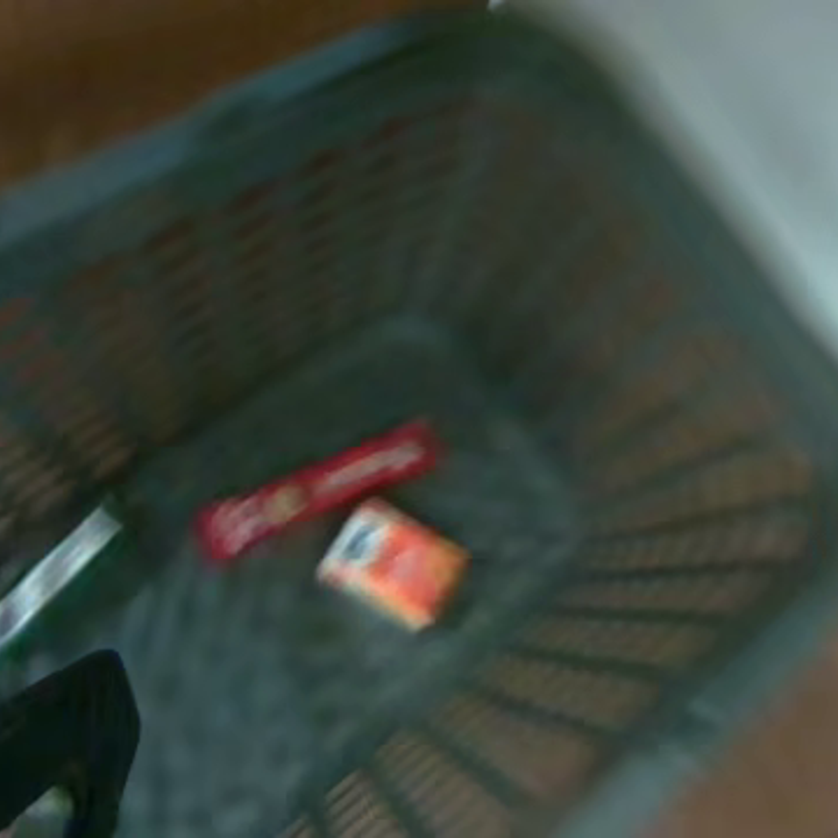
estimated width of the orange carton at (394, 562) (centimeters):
7.7
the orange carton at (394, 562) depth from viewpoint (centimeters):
47.1
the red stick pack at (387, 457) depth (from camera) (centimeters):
51.0
